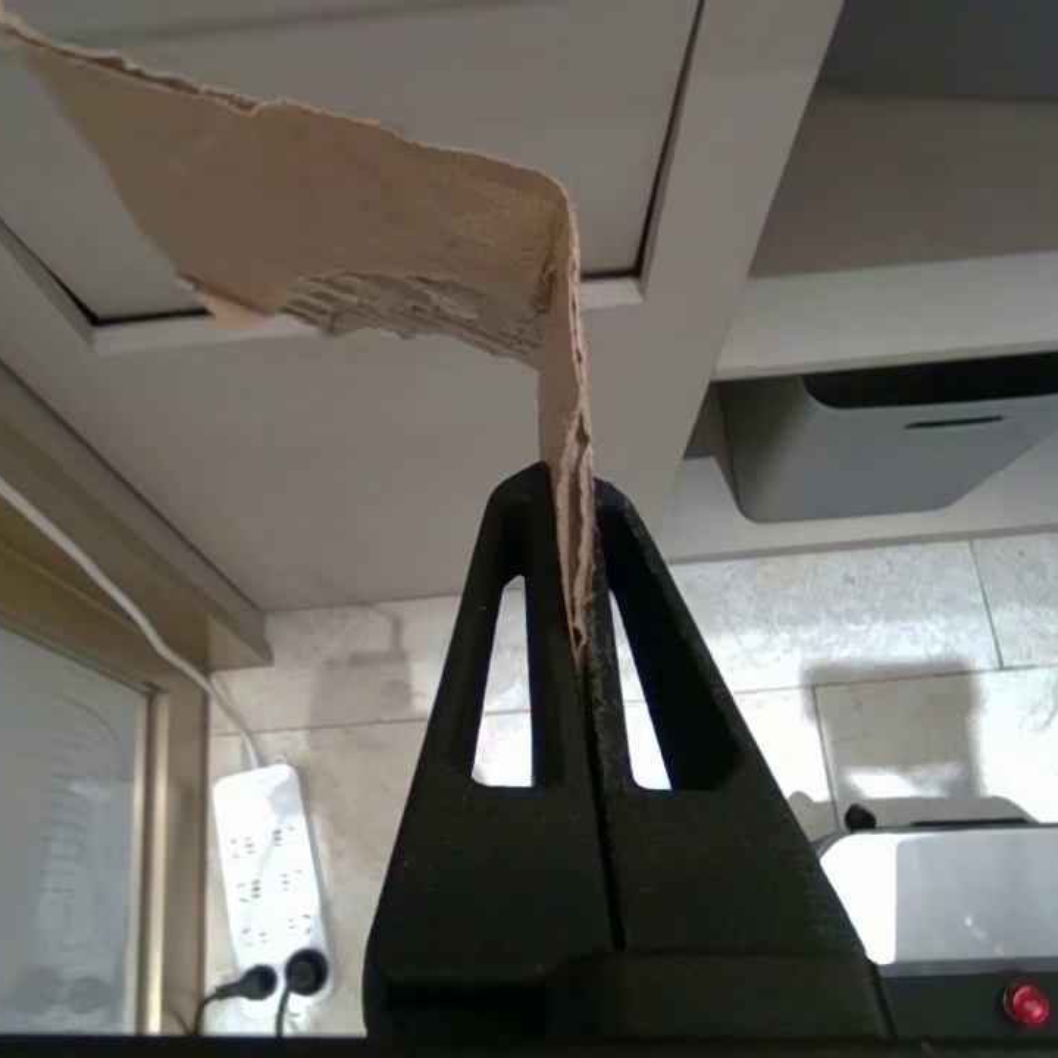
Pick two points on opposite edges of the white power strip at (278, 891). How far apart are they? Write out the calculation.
Physical size ≈ 9.4 cm
Edges: (226, 903), (320, 883)
Size in pixels = √((320 - 226)² + (903 - 883)²) = 96 px
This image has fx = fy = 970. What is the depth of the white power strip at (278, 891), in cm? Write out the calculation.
Distance from the camera = focal length × physical size / size in pixels = 970 × 9.4 / 96 = 95.0 cm
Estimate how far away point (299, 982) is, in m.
0.90
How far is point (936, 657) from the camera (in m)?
1.01
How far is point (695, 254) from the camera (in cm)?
48.6
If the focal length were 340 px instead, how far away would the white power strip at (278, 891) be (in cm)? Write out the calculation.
Distance from the camera = focal length × physical size / size in pixels = 340 × 9.4 / 96 = 33.3 cm
